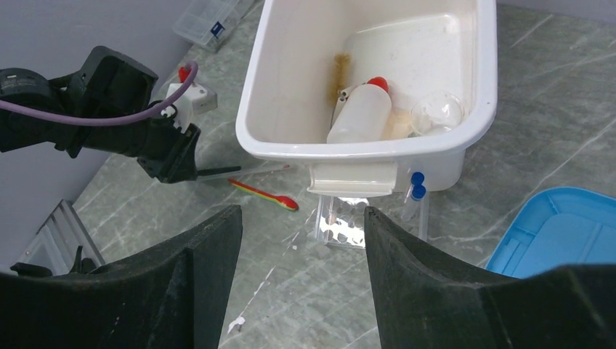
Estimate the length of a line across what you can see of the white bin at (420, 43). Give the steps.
Actual size: about 23.0 cm
Edges: (241, 98), (496, 98)
Size in pixels = 496 - 241 = 255 px
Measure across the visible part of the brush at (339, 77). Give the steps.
Actual size: about 8.8 cm
Edges: (334, 107), (344, 53)
Size in pixels = sqrt((344 - 334)^2 + (107 - 53)^2) = 55 px
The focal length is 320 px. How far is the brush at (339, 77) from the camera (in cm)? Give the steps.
Distance = focal length * actual size / size in pixels = 320 * 8.8 / 55 = 51.2 cm
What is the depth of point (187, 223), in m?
0.538
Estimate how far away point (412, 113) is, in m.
0.428
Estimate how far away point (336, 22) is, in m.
0.496
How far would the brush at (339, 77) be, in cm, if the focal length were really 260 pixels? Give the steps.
Distance = focal length * actual size / size in pixels = 260 * 8.8 / 55 = 41.6 cm
